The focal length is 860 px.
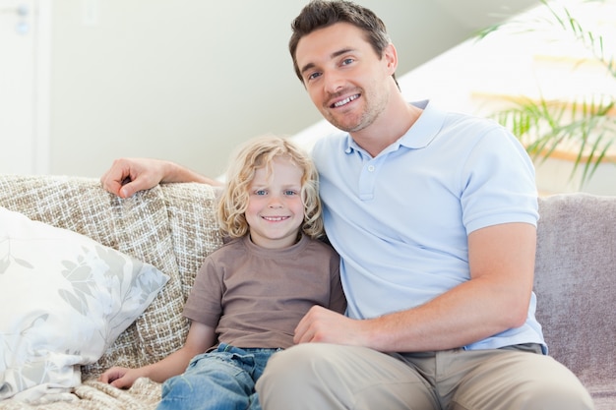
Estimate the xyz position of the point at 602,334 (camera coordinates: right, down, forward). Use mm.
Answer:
(696, 307, 2020)

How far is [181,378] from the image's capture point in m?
1.70

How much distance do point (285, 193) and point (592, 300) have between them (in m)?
0.77

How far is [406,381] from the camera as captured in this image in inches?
65.4

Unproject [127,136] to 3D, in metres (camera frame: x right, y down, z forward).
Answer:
(-0.87, -0.33, 4.12)

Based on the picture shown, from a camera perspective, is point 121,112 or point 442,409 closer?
point 442,409

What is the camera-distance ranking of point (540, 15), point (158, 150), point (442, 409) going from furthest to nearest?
point (158, 150)
point (540, 15)
point (442, 409)

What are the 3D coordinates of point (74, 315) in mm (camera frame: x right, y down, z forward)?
(-520, 245, 1904)

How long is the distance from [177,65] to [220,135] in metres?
0.41

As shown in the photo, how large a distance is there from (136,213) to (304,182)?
44 cm

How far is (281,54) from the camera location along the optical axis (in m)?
4.40

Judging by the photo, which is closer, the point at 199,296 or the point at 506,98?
the point at 199,296

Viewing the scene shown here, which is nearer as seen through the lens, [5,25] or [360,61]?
[360,61]

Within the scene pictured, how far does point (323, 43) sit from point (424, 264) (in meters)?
0.58

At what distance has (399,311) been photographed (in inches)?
71.0

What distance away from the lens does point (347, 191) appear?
197 centimetres

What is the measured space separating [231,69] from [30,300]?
2.62 meters

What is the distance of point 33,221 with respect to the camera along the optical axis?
2029mm

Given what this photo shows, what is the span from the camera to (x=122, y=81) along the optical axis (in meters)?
4.08

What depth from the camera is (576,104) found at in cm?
341

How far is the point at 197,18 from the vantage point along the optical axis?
165 inches

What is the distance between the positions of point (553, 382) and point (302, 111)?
10.5 ft

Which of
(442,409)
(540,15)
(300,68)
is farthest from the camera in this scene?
(540,15)
